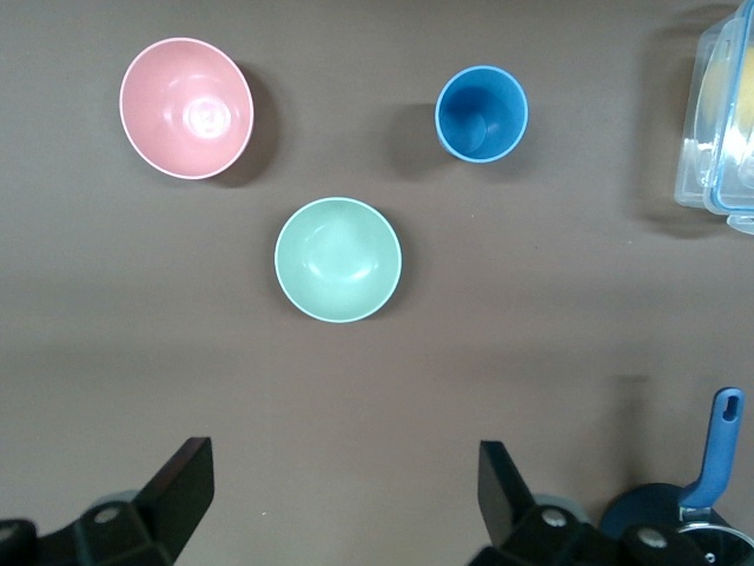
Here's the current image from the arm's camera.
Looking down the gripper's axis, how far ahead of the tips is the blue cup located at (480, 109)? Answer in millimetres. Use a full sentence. The blue cup located at (480, 109) lies ahead of the gripper tips, along the gripper axis, by 343 mm.
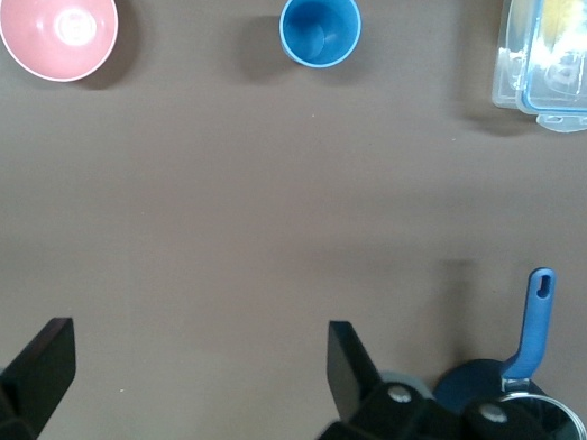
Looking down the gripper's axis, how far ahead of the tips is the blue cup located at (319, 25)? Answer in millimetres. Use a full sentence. The blue cup located at (319, 25) lies ahead of the gripper tips, along the gripper axis, by 384 mm.
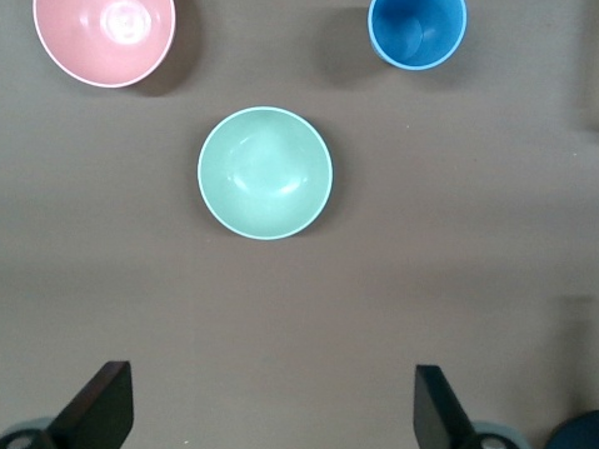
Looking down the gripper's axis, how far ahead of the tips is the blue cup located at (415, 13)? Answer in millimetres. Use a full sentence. The blue cup located at (415, 13) lies ahead of the gripper tips, along the gripper axis, by 343 mm.
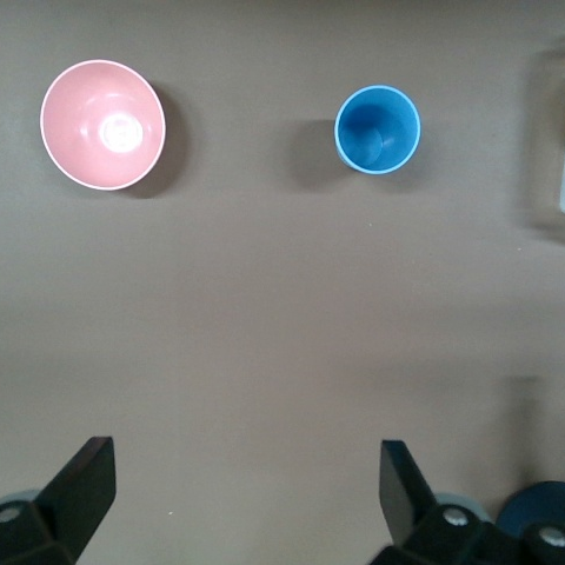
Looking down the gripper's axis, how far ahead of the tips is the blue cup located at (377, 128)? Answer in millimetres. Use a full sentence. The blue cup located at (377, 128) lies ahead of the gripper tips, along the gripper axis, by 382 mm.
